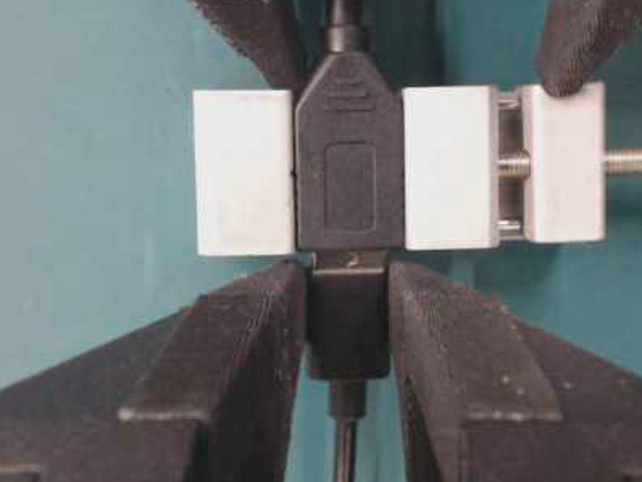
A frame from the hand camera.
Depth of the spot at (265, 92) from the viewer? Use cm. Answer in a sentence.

Relative to the camera, the spot at (265, 92) sits at a depth of 16.1 cm.

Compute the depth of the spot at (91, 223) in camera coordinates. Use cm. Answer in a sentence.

The distance from the camera to the spot at (91, 223) is 16.5 cm.

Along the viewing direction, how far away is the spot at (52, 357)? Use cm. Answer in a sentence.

Relative to the camera, the spot at (52, 357) sits at a depth of 16.6 cm.

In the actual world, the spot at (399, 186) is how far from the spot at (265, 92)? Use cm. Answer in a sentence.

The direct distance between the spot at (399, 186) and the spot at (265, 92) works out to 2.5 cm.

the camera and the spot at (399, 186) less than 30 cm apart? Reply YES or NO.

YES

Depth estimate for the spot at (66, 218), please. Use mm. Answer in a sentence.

The range from the camera to the spot at (66, 218) is 165 mm.

